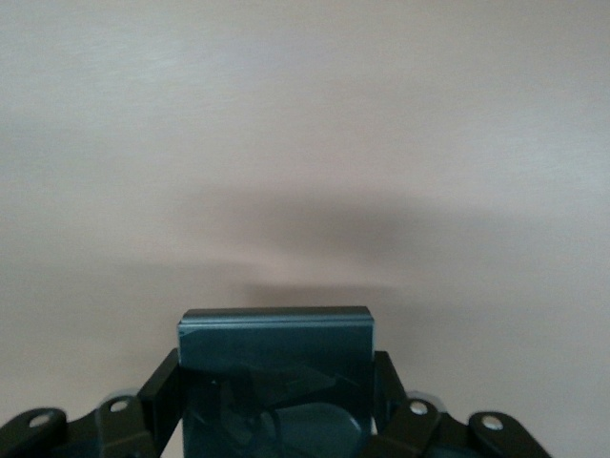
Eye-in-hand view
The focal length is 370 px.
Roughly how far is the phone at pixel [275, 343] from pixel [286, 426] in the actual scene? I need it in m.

About 0.032 m.

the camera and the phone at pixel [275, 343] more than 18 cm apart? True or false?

False

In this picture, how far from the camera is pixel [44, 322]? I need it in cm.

It's about 20.8 cm away.

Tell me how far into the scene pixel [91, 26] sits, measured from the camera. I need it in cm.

Looks like 18.0 cm.

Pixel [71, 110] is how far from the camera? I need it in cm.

Approximately 18.7 cm.

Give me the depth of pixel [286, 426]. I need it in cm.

I'd say 13.9 cm.

